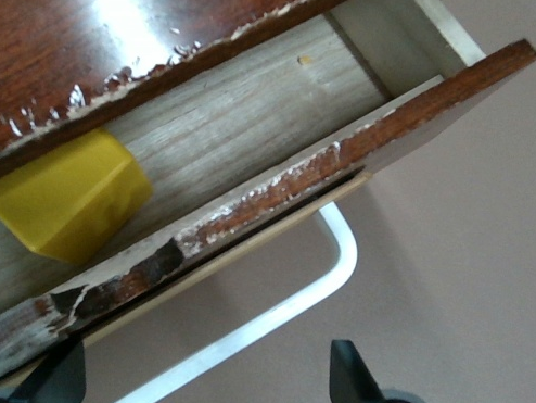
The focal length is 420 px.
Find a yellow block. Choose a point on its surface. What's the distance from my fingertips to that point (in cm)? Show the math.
Where the fingertips would meet: pixel (207, 362), depth ≈ 16.4 cm
Yellow block: pixel (67, 201), depth ≈ 14.9 cm
Ahead = object depth − fingertip depth = 14.9 − 16.4 = -1.5 cm
Right of the fingertips ≈ -4.9 cm
Down from the fingertips ≈ -6.3 cm
Total distance = √(ahead² + right² + down²) = √((-1.5)² + (-4.9)² + (-6.3)²) = 8.1 cm
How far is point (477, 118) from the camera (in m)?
0.349
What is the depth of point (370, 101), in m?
0.218
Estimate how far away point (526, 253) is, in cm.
32.0
